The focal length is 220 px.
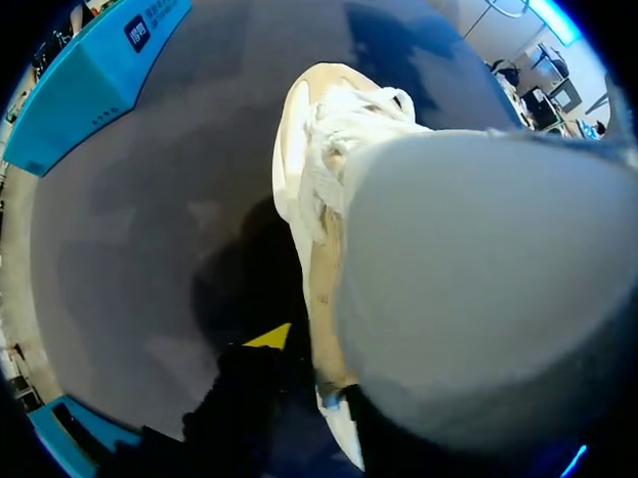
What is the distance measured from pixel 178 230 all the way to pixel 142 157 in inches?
3.84

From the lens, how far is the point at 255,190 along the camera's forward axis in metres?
0.162

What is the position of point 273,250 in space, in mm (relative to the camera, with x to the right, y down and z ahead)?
(-33, 8, 158)

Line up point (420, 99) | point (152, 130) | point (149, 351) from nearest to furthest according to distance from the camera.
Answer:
point (149, 351) → point (152, 130) → point (420, 99)

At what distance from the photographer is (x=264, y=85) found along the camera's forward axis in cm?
17.4

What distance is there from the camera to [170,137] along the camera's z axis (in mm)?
157

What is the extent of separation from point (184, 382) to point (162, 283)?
0.093 metres

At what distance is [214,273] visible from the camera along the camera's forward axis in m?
0.151

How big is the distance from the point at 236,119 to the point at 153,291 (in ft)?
0.557

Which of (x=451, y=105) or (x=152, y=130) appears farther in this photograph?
(x=451, y=105)

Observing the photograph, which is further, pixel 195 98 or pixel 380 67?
pixel 380 67

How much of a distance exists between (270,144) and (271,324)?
0.145 meters

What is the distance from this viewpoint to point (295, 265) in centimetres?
15.9

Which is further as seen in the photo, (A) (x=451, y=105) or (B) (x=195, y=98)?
(A) (x=451, y=105)

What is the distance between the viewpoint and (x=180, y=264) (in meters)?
0.148

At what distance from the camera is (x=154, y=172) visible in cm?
15.2

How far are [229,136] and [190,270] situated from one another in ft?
0.389

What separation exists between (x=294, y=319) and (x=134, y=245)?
6.23 inches

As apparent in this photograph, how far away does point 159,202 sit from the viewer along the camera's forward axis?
5.91 inches

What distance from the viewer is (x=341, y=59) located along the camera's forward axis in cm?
19.0

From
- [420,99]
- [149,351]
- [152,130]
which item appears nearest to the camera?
[149,351]

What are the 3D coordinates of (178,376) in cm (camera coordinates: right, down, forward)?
(-12.6, 12.2, 13.4)

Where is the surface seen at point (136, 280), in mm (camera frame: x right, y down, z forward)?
(-162, 37, 139)
